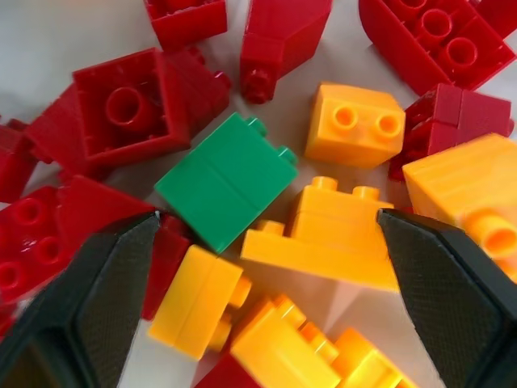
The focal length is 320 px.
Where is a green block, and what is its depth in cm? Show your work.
Location: (221, 186)
Endpoints: (185, 221), (267, 142)
Size in pixels = √((267 - 185)² + (221 - 142)²) = 114 px
Actual size ≈ 3.7 cm
Depth = focal length × actual size / size in pixels = 320 × 3.7 / 114 = 10.4 cm
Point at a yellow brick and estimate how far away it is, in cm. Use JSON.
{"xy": [358, 123], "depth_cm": 10.8}
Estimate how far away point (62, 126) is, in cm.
10.8
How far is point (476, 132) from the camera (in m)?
0.11
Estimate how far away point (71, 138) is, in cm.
10.8
